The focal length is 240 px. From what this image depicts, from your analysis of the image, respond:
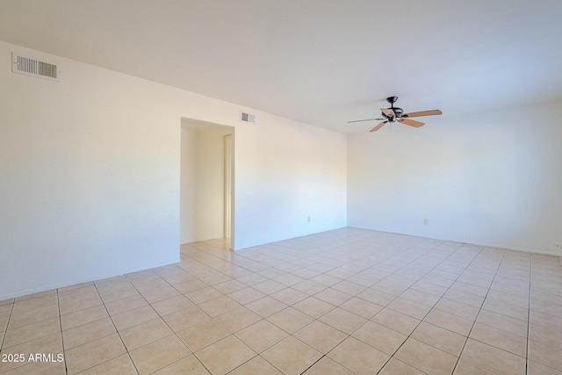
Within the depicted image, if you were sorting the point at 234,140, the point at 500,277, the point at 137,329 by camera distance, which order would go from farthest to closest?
the point at 234,140, the point at 500,277, the point at 137,329

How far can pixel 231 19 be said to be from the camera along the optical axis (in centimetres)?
212

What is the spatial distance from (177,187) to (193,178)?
1.55 meters

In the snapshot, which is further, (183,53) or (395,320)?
(183,53)

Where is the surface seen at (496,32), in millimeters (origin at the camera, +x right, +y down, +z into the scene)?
(2013, -1451, 2236)

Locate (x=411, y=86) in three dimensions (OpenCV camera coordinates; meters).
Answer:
(1.89, -1.47, 3.48)

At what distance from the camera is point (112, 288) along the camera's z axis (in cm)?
278

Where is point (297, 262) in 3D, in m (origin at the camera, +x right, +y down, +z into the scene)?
(0.26, 1.19, 3.80)

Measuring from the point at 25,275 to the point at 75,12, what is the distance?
8.81 feet

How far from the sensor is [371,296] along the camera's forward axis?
2.65m

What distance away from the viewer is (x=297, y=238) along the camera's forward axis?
17.8 feet

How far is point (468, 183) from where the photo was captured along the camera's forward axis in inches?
197

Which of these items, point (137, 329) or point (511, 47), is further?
point (511, 47)

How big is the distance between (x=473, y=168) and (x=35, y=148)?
7.06 metres

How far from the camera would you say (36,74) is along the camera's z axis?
8.63 feet

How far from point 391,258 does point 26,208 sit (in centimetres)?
491

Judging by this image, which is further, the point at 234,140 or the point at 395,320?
the point at 234,140

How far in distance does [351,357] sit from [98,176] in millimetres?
3369

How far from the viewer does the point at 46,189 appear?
8.85 feet

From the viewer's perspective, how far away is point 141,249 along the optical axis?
3357mm

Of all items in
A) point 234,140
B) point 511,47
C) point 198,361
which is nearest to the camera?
point 198,361

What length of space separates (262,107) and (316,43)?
7.22 feet

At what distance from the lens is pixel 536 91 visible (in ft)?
12.1
